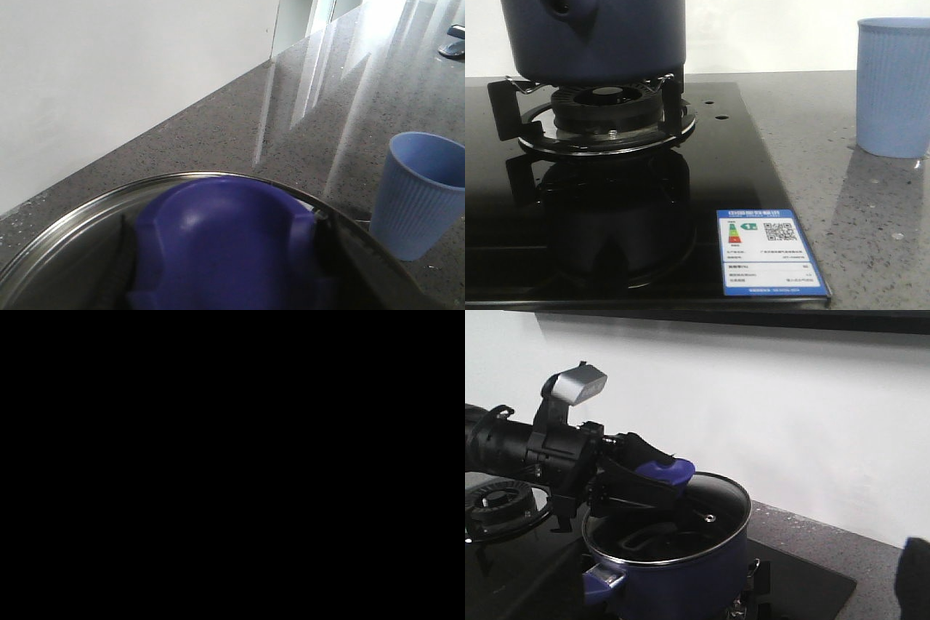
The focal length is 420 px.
Prompt: find the forward offset of the pot at [675, 575] from the fingertips along the gripper's axis
I need it in mm.
Response: Around 210 mm

Prompt: Gripper-to-pot at [675, 575] alignment offset, please. I need it in mm.
Response: Left: 56 mm and down: 153 mm

